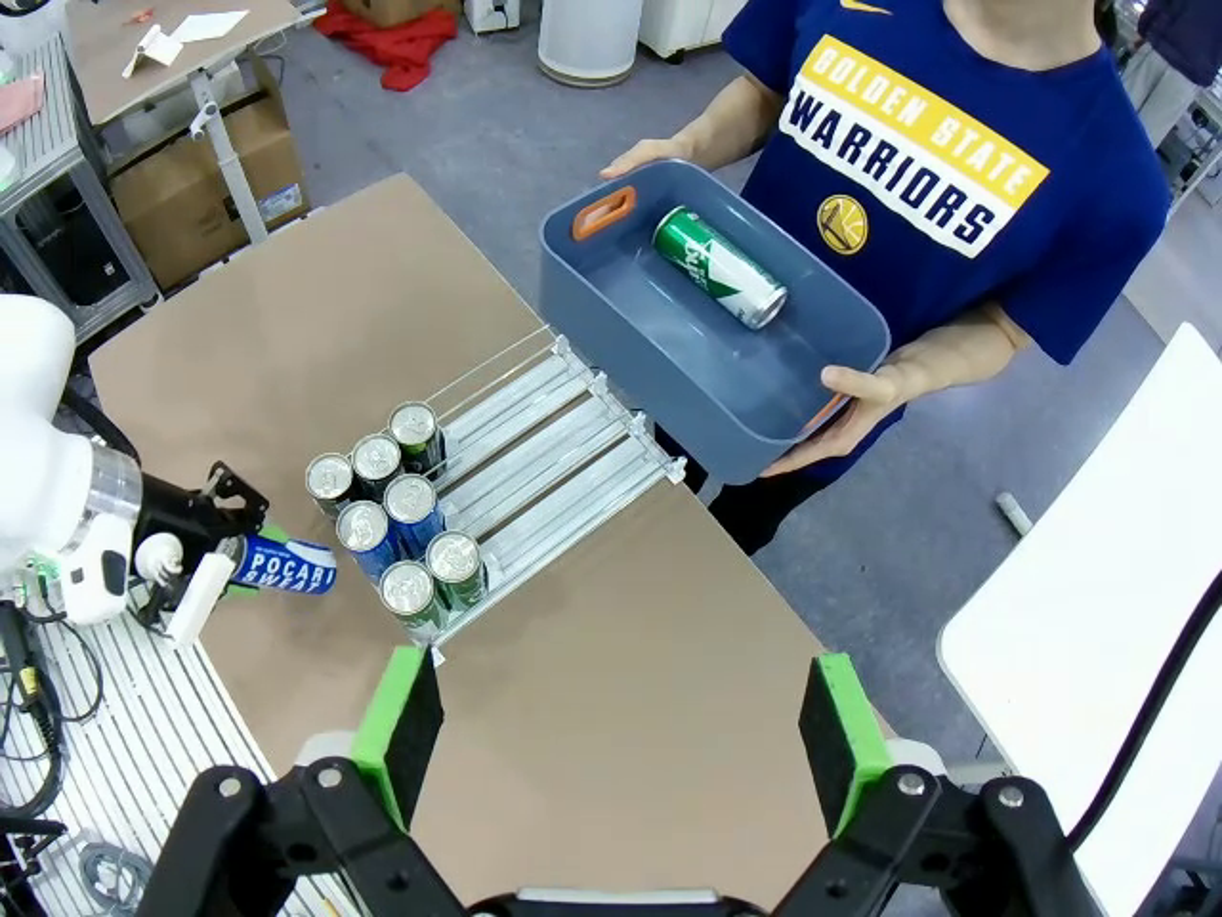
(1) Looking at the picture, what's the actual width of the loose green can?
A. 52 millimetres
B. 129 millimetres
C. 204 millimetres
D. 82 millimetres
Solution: A
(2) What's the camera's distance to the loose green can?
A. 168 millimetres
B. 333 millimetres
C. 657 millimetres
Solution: C
